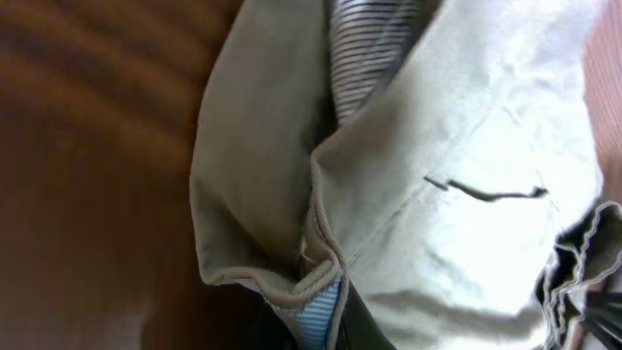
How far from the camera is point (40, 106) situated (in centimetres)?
6.6

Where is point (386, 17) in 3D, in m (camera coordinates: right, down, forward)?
(0.028, -0.057, 0.115)

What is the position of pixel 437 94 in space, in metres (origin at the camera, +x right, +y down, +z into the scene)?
(0.055, -0.035, 0.139)

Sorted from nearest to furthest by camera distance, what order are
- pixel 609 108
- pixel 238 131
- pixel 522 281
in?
pixel 238 131 < pixel 522 281 < pixel 609 108

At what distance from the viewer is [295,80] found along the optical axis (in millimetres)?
103

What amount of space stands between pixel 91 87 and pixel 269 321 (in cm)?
6.3

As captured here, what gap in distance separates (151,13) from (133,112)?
23 millimetres

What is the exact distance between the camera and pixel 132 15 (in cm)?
7.2

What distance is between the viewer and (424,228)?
14.8 cm

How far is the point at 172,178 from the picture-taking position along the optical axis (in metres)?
0.08

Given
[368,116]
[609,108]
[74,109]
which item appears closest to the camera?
[74,109]

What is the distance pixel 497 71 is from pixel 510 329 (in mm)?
155

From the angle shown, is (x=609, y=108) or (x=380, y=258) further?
(x=609, y=108)

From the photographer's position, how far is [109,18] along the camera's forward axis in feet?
0.23

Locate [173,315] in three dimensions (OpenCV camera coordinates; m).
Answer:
(-0.039, 0.040, 0.092)

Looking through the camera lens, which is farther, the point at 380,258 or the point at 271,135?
the point at 380,258

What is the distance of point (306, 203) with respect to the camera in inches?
4.35

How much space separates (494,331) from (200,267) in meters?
0.18

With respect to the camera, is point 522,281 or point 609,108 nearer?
point 522,281

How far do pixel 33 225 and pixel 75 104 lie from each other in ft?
0.09

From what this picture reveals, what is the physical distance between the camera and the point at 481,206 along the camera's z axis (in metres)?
0.17

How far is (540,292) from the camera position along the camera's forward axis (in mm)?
213
